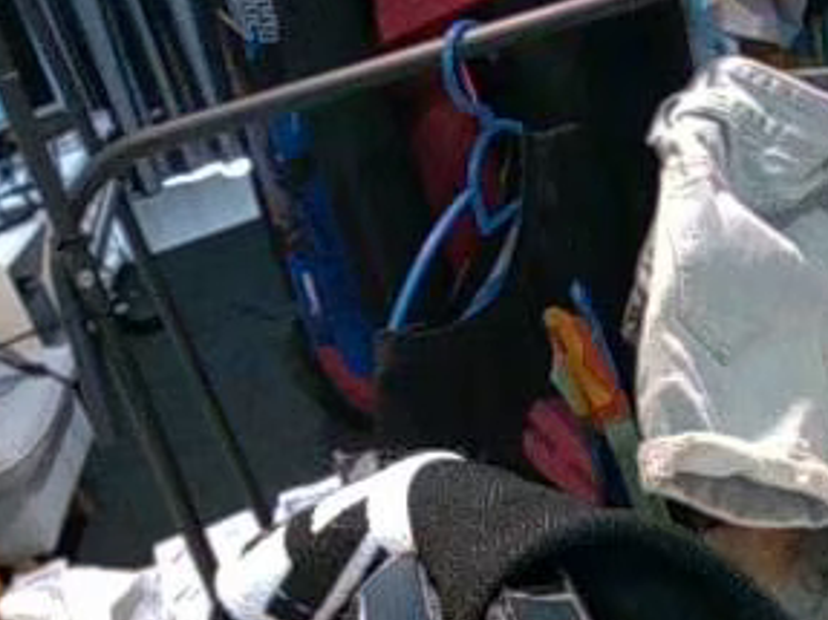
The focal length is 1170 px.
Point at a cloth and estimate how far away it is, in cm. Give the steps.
Position in the image: (768, 361)
Edges: (767, 67), (767, 526)
Apparent span = 526 - 67 = 459 px
Actual span ≈ 29.5 cm
Depth = focal length * actual span / apparent span = 1170 * 29.5 / 459 = 75.2 cm
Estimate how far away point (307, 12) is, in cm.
81.5
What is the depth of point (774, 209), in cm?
77.0
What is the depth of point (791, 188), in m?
0.765
